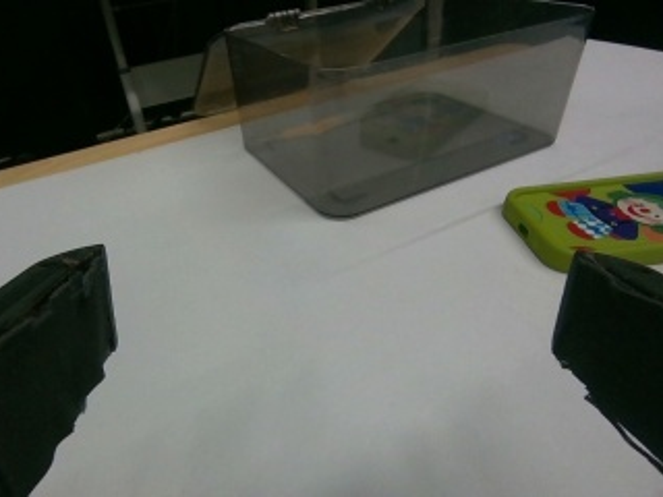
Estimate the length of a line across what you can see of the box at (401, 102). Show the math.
Physical size ~ 25.3 cm
Opposite edges: (241, 124), (570, 81)
Size in pixels = sqrt((570 - 241)**2 + (124 - 81)**2) = 332 px
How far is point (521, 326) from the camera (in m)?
0.216
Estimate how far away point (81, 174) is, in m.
0.389
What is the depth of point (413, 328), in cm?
22.1
